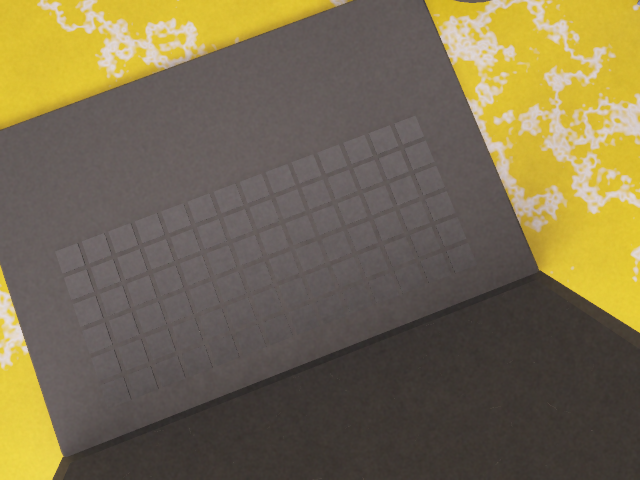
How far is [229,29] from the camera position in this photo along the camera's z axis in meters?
0.39

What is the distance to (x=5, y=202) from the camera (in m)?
0.37

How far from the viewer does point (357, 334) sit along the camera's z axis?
0.36m

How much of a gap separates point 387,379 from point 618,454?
12.5cm

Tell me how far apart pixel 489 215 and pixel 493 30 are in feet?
0.46

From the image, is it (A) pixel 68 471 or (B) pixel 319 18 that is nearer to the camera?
(A) pixel 68 471

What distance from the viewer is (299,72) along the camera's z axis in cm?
37.7

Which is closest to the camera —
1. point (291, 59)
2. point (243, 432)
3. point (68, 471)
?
point (243, 432)

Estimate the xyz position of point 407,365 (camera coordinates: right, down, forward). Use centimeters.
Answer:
(5.1, 7.4, 31.5)

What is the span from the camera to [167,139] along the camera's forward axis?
0.37 meters

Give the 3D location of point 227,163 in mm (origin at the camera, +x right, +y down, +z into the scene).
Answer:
(-64, -53, 370)

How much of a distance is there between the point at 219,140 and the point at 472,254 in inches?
7.48

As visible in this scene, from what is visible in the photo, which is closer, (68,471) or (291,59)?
(68,471)

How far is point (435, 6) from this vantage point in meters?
0.39

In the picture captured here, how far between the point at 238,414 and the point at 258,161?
166 mm

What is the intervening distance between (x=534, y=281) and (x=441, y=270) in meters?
0.06

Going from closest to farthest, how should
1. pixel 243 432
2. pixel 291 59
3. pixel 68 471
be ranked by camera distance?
pixel 243 432 < pixel 68 471 < pixel 291 59

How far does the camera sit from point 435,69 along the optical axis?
1.237 ft

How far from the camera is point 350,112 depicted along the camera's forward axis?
0.37m

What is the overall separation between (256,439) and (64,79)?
0.939ft

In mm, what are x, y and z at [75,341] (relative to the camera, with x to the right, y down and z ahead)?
(-163, 68, 358)

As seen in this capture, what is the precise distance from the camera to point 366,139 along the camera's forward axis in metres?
0.37
